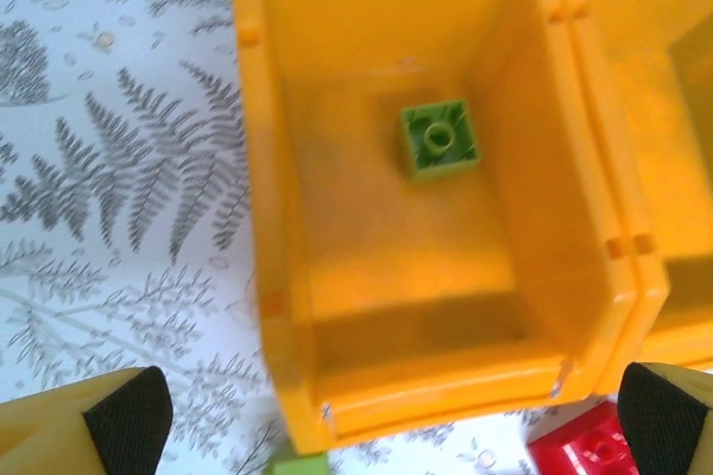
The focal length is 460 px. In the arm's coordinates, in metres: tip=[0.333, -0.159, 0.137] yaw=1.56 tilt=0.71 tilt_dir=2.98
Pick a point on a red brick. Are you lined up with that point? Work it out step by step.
Red brick: at (594, 455)
Going straight down, the gripper lands at: (363, 364)
Error right in the picture ~ 0.099 m
Error up in the picture ~ -0.041 m
Picture right, in the arm's axes = (cos(yaw), sin(yaw)) = (cos(1.56), sin(1.56)) = (0.011, 1.000)
Picture up, in the arm's axes = (-sin(yaw), cos(yaw)) = (-1.000, 0.011)
Move = error right * picture right + error up * picture up = 0.099 * (0.011, 1.000) + (-0.041) * (-1.000, 0.011) = (0.042, 0.099) m
Goal = tip + move = (0.333, -0.159) + (0.042, 0.099) = (0.375, -0.060) m
Distance to move = sqrt(0.042**2 + 0.099**2) = 0.108 m
Lined up (within 0.02 m)? 0.108 >= 0.02, so no
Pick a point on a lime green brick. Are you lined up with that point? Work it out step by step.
Lime green brick: at (440, 139)
Going straight down, the gripper lands at: (363, 364)
Error right in the picture ~ 0.038 m
Error up in the picture ~ 0.100 m
Picture right, in the arm's axes = (cos(yaw), sin(yaw)) = (cos(1.56), sin(1.56)) = (0.011, 1.000)
Picture up, in the arm's axes = (-sin(yaw), cos(yaw)) = (-1.000, 0.011)
Move = error right * picture right + error up * picture up = 0.038 * (0.011, 1.000) + 0.100 * (-1.000, 0.011) = (-0.100, 0.039) m
Goal = tip + move = (0.333, -0.159) + (-0.100, 0.039) = (0.233, -0.120) m
Distance to move = sqrt((-0.100)**2 + 0.039**2) = 0.107 m
Lined up (within 0.02 m)? 0.107 >= 0.02, so no
